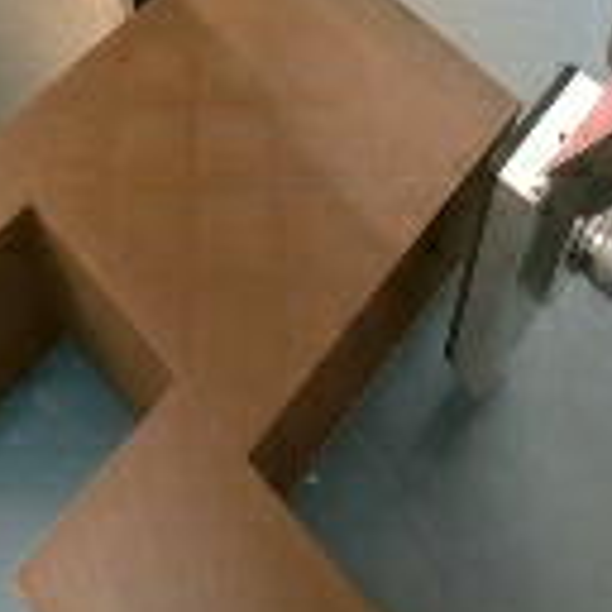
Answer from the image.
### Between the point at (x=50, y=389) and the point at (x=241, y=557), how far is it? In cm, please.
5.7 cm or so.

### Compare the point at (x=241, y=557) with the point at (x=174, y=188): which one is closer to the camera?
The point at (x=241, y=557) is the nearer one.

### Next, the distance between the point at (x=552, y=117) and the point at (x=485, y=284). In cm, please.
Just about 2.4 cm.

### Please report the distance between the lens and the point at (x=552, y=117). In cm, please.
Approximately 11.3 cm.

